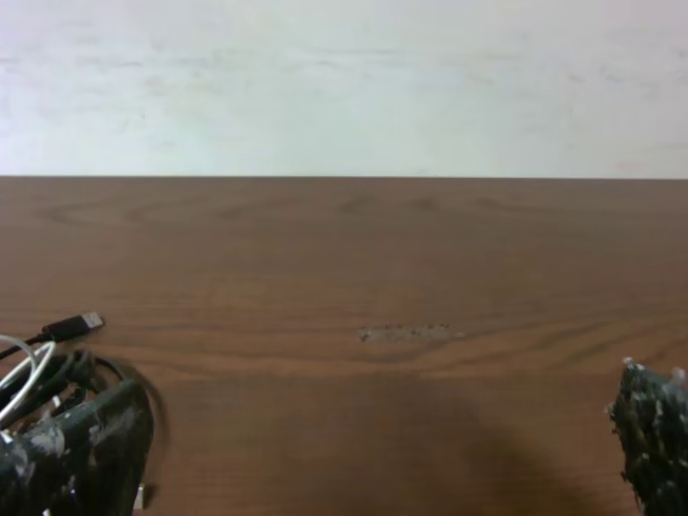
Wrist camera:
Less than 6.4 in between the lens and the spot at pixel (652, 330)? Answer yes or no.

No

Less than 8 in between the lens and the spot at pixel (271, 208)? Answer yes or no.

No

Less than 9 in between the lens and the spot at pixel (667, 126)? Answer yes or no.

No

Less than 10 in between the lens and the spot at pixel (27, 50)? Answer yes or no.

No

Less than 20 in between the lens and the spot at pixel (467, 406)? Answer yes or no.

Yes

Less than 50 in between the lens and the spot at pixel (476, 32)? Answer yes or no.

Yes

